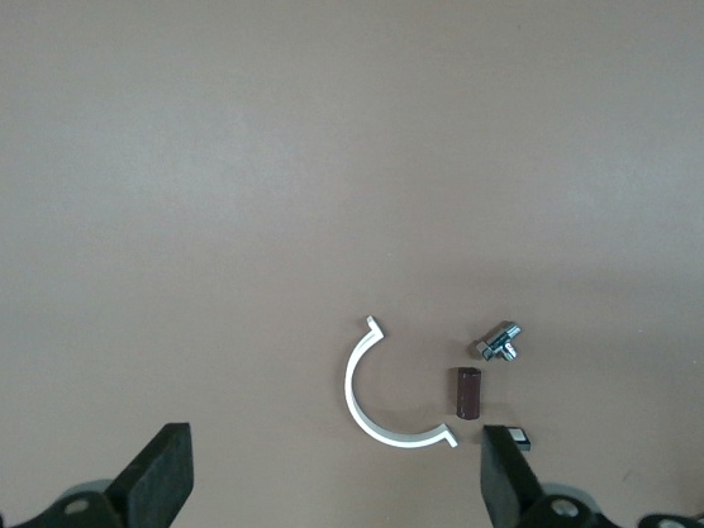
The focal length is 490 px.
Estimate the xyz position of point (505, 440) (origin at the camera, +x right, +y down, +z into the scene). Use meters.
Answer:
(0.045, 0.052, 0.143)

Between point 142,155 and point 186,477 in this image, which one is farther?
point 142,155

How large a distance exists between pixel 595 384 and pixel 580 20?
1.516 ft

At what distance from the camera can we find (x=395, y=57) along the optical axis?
1.974ft

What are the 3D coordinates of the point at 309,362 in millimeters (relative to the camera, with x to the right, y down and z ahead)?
(-55, 129, 640)

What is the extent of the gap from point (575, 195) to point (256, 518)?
0.60 m

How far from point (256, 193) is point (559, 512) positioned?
22.17 inches

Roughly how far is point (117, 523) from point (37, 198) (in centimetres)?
64.6

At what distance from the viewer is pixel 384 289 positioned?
62.9 cm

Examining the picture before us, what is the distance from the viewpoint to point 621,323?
62.6 cm

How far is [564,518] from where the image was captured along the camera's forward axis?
9.9 centimetres

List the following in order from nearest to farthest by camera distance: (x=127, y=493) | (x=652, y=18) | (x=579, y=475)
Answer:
(x=127, y=493)
(x=652, y=18)
(x=579, y=475)

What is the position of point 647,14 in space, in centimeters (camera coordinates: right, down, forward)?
(36.4, -30.7, 58.9)

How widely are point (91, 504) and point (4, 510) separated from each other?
2.463 ft

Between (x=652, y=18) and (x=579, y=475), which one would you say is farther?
(x=579, y=475)

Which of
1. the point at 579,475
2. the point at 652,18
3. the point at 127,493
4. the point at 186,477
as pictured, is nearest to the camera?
the point at 127,493

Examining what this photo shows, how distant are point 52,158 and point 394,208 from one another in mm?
434

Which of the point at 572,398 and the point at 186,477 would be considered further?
the point at 572,398

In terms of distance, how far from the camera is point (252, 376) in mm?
644

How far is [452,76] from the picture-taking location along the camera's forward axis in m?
0.60

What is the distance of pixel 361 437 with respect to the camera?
2.127ft

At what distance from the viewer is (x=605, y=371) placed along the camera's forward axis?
0.63 meters

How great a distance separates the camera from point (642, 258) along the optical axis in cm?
61.7
